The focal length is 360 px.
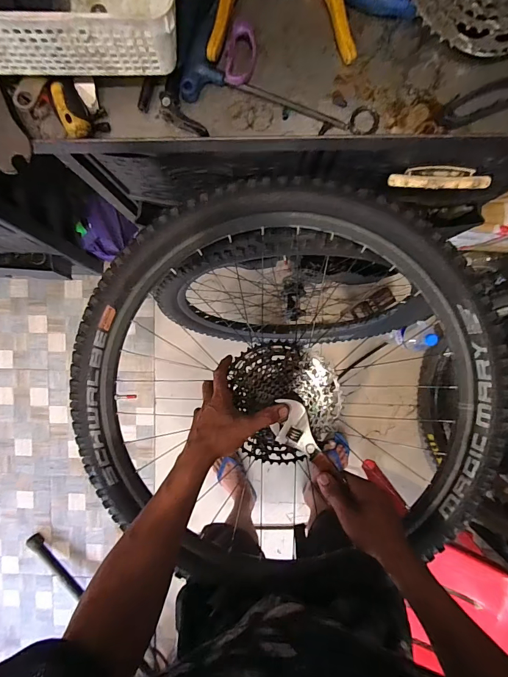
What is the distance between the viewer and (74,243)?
1.090 metres

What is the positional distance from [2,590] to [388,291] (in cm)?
180.0

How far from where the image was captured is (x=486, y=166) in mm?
516

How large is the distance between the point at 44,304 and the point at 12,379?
0.299m

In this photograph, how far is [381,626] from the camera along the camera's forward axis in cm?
48.0

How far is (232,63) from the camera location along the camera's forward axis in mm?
415

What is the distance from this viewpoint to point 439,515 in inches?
21.90

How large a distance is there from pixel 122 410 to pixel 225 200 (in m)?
0.947

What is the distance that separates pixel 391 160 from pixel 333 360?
0.835 meters

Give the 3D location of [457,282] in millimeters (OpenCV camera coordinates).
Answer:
(296, -80, 541)

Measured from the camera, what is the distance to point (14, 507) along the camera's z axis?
129.0cm

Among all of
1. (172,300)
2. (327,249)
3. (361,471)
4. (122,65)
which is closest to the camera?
(122,65)

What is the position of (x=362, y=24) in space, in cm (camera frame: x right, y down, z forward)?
(12.2, -35.3, 42.9)

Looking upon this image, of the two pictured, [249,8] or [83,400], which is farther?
[83,400]

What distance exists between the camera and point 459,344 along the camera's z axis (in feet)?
1.821

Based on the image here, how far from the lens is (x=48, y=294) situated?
1289 millimetres

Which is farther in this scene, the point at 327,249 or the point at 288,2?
the point at 327,249

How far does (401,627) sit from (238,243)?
0.636 meters

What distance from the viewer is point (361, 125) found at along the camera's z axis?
1.408 ft

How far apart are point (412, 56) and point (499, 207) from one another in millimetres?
545

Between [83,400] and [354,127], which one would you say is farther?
[83,400]

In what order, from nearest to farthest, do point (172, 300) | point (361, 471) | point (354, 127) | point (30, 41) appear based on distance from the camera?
point (30, 41), point (354, 127), point (172, 300), point (361, 471)

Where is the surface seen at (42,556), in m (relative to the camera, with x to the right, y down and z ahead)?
(-0.798, 0.823, 1.291)
